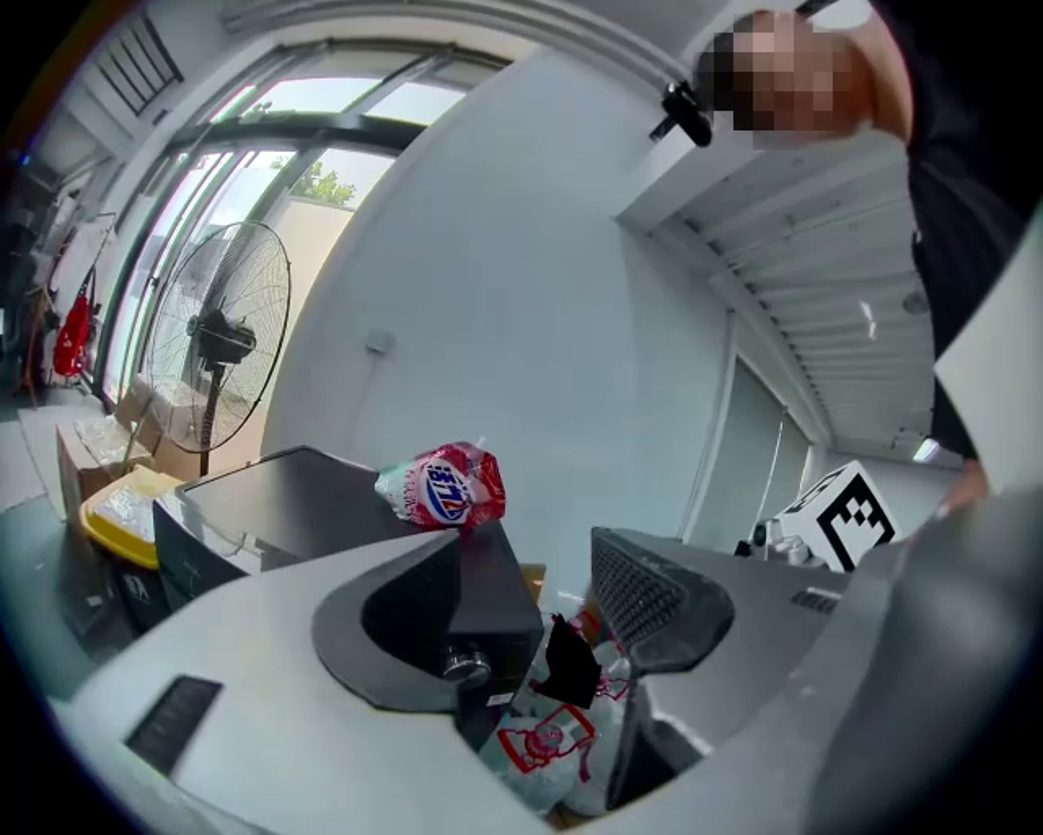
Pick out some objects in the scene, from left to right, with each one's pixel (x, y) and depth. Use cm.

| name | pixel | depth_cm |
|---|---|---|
| red detergent bag | [460, 483] | 49.0 |
| cardboard box | [535, 574] | 106.8 |

